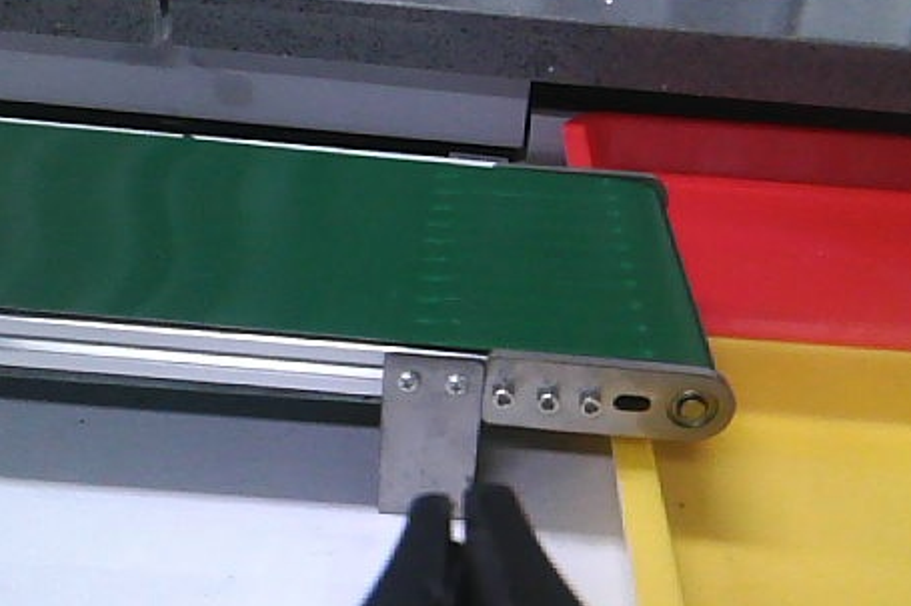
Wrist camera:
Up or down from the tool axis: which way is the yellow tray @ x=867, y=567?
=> down
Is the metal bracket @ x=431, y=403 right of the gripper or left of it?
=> left
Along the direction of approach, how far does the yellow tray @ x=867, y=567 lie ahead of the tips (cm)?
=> 19.1
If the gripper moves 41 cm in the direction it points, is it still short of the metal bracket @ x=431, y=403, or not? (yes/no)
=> no
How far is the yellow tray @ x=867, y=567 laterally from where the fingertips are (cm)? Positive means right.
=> 13.8
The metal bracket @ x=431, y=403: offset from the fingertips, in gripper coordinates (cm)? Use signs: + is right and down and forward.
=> [-1.2, 7.6, 19.5]
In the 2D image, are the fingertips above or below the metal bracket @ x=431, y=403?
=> below
